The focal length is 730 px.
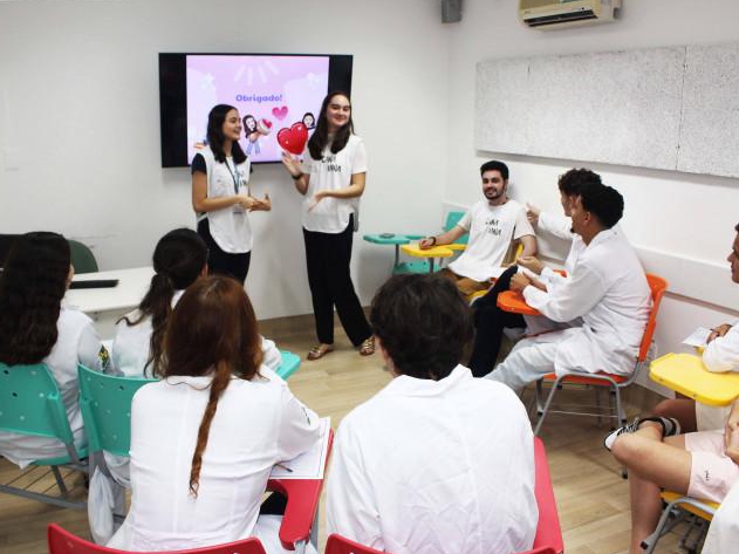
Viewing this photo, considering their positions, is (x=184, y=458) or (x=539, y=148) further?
(x=539, y=148)

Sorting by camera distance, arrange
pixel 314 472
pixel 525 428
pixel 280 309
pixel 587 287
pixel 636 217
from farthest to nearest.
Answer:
pixel 280 309 → pixel 636 217 → pixel 587 287 → pixel 314 472 → pixel 525 428

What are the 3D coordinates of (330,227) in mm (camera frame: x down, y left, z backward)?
(-313, 246, -4638)

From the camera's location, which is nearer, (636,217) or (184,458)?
(184,458)

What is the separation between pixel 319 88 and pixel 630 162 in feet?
6.85

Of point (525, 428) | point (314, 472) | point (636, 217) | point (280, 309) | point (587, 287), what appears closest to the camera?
point (525, 428)

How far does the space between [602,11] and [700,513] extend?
2.74m

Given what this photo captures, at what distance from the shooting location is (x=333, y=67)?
16.0ft

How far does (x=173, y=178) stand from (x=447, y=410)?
3.66m

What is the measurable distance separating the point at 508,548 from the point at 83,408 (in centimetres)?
141

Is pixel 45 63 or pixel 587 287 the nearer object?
pixel 587 287

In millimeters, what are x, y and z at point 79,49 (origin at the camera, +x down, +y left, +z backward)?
(-1337, 1709, -4300)

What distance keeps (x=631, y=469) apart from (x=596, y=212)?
1.36m

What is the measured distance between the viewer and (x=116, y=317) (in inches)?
133

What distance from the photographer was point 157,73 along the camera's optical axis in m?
4.52

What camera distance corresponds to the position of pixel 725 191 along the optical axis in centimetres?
350

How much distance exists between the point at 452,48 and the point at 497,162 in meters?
1.23

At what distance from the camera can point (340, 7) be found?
4.98 meters

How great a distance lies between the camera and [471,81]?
5202 millimetres

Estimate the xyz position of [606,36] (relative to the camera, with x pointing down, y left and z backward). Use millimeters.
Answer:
(-1347, -1328, -4086)

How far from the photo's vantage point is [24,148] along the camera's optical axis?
4271 millimetres

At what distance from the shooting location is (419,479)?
142 cm

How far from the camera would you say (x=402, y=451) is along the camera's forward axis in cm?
143
